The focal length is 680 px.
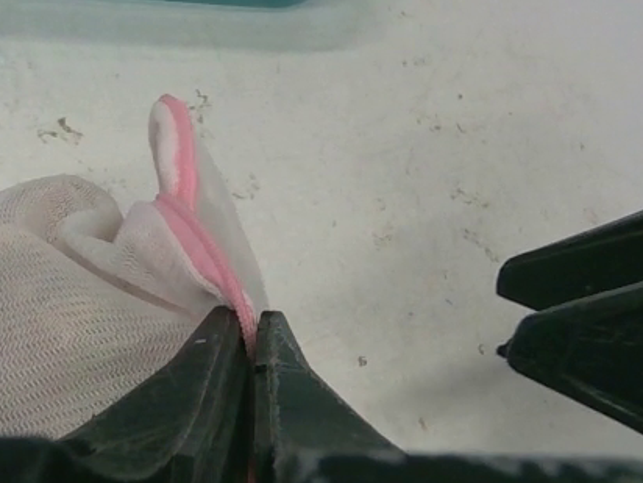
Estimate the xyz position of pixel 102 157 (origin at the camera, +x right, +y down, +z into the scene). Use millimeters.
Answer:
(-109, -42, 328)

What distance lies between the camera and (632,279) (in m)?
0.229

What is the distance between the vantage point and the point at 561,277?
0.764 ft

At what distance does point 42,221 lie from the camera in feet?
0.674

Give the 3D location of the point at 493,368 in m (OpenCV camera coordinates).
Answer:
(0.094, 0.069, 0.378)

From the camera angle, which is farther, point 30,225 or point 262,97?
point 262,97

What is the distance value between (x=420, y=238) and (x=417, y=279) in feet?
0.090

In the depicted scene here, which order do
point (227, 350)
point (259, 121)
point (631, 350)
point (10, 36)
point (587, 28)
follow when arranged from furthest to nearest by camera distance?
1. point (587, 28)
2. point (259, 121)
3. point (10, 36)
4. point (631, 350)
5. point (227, 350)

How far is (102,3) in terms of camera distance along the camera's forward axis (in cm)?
37.1

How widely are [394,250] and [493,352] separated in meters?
0.079

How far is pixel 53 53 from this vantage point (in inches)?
13.47

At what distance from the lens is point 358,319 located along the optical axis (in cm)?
35.2

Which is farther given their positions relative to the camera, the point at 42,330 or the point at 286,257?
the point at 286,257

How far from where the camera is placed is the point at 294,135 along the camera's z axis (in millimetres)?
390

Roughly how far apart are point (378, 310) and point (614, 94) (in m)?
0.329

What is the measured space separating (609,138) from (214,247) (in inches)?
17.74

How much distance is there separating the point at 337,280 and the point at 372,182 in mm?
73

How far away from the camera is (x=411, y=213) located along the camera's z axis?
1.322 feet

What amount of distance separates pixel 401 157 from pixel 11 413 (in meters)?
0.289

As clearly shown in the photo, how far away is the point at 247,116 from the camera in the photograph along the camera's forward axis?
0.381 metres

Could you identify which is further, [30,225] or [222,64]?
[222,64]

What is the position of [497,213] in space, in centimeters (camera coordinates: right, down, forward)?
(11.0, -1.8, 43.6)

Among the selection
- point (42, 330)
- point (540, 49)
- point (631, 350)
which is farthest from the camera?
point (540, 49)
